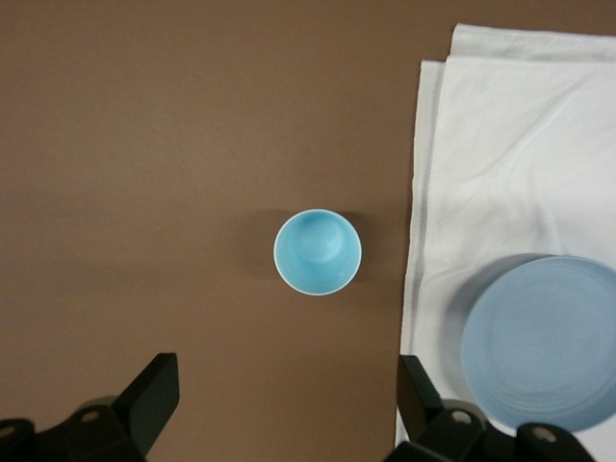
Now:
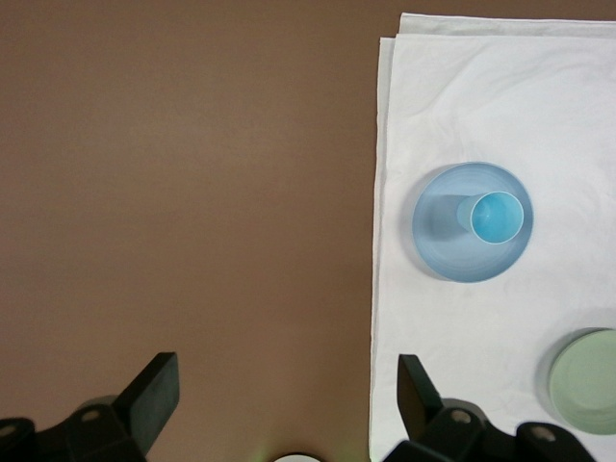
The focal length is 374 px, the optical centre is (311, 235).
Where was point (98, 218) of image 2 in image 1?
out of view
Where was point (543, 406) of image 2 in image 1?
out of view
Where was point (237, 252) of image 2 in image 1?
[194, 374]
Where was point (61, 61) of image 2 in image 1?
out of view
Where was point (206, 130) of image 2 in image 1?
[153, 191]
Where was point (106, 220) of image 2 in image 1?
out of view
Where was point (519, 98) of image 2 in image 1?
out of view
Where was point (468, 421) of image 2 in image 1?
on the gripper
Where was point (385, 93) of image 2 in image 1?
[427, 145]
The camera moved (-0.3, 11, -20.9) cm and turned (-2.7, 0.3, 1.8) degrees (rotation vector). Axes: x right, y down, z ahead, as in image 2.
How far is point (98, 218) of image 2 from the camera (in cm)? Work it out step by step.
In image 1: out of view, so can't triangulate
Estimated depth: about 62.1 cm
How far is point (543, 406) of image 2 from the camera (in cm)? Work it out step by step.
In image 1: out of view, so can't triangulate
Estimated depth: about 65.3 cm
